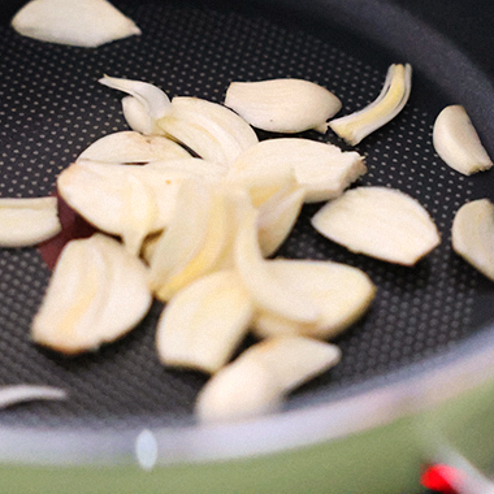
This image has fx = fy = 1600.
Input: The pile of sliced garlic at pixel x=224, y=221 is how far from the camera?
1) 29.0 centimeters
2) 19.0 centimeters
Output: 1
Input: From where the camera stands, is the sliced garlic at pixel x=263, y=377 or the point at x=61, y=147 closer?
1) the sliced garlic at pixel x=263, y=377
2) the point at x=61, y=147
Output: 1
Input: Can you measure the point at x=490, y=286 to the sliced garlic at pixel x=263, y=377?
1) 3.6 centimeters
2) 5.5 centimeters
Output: 2
